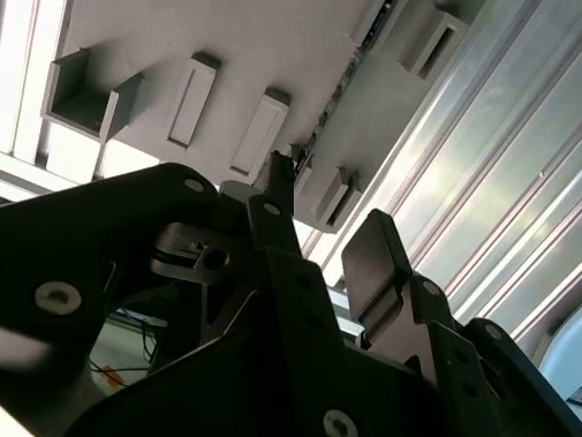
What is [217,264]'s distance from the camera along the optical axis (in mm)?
110

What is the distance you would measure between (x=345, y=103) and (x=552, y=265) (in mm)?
209

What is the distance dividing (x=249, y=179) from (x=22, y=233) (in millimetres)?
228

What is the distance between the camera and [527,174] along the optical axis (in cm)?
31.3

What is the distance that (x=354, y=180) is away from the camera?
0.998 feet

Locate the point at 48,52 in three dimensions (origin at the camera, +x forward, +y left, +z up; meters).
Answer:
(0.283, 0.149, 0.102)

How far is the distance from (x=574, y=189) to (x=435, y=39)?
0.16 metres

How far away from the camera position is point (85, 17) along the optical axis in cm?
26.6

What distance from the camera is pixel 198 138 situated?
0.30m

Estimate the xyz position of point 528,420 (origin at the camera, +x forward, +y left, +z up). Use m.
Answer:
(0.100, -0.054, -0.045)

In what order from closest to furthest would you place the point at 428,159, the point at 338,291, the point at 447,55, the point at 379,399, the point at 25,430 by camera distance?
1. the point at 25,430
2. the point at 379,399
3. the point at 447,55
4. the point at 428,159
5. the point at 338,291

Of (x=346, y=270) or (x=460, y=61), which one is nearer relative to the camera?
(x=346, y=270)

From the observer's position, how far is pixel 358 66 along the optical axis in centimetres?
26.6

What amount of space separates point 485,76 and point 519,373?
0.22m

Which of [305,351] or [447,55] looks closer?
[305,351]

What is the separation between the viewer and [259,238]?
0.348 feet

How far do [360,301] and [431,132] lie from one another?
0.633ft

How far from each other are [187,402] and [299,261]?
41 mm

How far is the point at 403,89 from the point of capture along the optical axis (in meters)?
0.28

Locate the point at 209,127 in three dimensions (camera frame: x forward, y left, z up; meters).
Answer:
(0.295, 0.052, 0.058)

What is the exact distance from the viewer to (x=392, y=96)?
0.28m

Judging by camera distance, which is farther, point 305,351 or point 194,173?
point 194,173

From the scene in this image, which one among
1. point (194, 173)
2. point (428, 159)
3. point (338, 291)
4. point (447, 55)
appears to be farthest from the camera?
point (338, 291)
